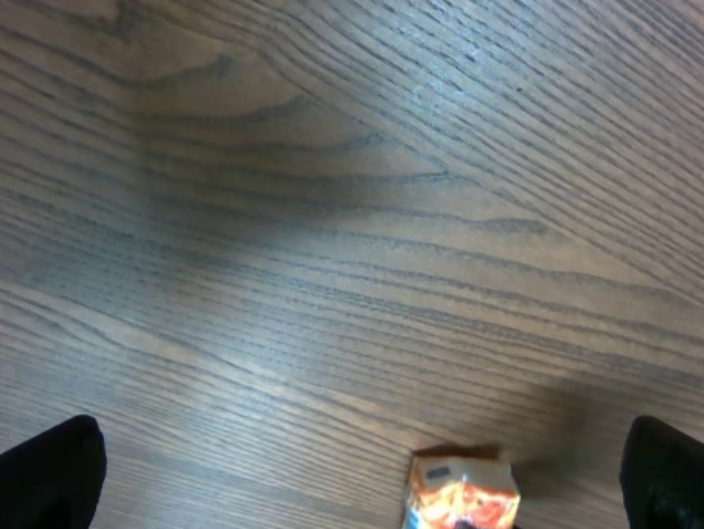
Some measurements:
How far would my fingertips travel in a straight line to get to the snack bag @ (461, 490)? No need to be exact. Write numbers in words.
Nineteen centimetres.
